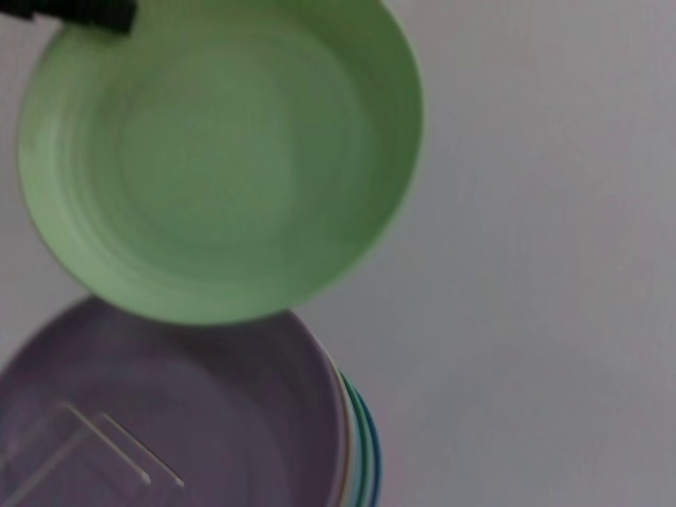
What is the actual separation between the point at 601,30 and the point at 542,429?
0.337m

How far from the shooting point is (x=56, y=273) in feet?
1.829

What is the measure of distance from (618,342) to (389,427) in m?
0.190

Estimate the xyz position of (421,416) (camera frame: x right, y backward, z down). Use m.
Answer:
(0.061, -0.510, 0.129)

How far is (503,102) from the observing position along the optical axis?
550mm

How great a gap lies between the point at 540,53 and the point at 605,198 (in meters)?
0.137

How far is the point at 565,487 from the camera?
0.470 metres

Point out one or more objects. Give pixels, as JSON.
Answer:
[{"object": "pale green plate", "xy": [217, 160]}, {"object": "lilac plate", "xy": [158, 413]}]

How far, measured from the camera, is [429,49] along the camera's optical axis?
565 millimetres

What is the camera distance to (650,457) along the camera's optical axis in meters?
0.464

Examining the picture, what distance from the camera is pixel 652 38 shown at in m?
0.543

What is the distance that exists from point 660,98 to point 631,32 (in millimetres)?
64

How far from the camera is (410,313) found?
533mm

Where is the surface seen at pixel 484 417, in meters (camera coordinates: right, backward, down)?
(0.108, -0.499, 0.126)

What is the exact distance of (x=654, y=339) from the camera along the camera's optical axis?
49.4 centimetres
